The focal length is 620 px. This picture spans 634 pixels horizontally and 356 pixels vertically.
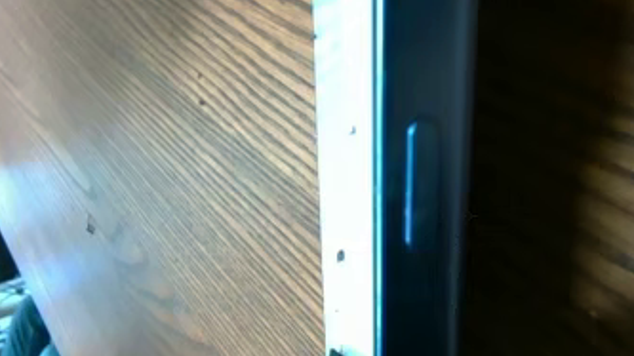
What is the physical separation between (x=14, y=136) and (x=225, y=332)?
33.7 cm

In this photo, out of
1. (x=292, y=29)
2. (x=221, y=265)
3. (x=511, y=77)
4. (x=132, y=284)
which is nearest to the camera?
(x=511, y=77)

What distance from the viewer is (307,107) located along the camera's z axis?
5.42 inches

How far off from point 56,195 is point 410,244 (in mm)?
375

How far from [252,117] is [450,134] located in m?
0.10

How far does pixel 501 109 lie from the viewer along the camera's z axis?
0.299 feet

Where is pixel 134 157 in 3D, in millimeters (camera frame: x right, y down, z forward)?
(-69, -8, 250)

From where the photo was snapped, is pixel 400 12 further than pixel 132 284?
No

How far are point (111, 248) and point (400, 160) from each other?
279mm

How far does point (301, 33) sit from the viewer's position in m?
0.13

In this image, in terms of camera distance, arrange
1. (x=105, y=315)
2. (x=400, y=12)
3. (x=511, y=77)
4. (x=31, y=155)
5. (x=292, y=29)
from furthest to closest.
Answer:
(x=31, y=155)
(x=105, y=315)
(x=292, y=29)
(x=511, y=77)
(x=400, y=12)

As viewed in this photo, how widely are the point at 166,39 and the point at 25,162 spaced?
0.31m

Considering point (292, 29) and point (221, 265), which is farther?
point (221, 265)

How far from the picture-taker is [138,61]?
0.730ft

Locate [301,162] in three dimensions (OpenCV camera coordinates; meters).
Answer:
(-0.003, -0.004, 0.145)

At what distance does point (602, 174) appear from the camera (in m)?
0.08

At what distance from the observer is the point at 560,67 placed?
0.264 ft

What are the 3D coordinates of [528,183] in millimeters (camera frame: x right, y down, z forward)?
(32, 1, 90)

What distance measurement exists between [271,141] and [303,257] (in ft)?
0.10

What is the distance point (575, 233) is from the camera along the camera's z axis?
8.5cm

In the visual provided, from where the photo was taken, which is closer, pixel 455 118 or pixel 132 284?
pixel 455 118

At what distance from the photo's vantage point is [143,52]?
0.21 m

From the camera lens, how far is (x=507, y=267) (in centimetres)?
9.8
